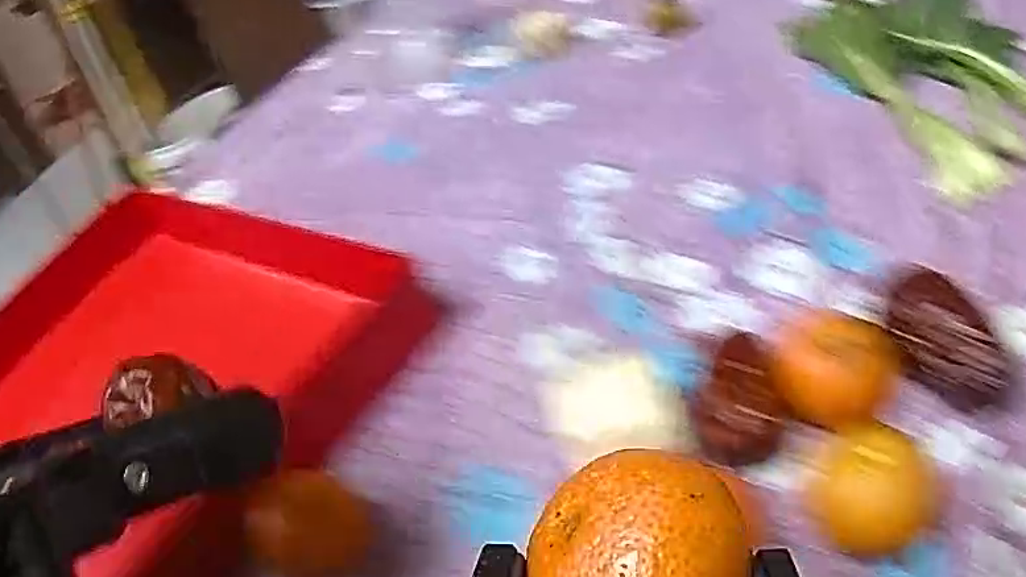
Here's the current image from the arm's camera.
A gripper closing on the tangerine at x=834, y=368 needs an opening of about 3.5 cm.
The depth of the tangerine at x=834, y=368 is 21.7 cm.
Looking at the dark fruit at x=958, y=356 and the orange at x=642, y=540, what sits nearer the lens is the orange.
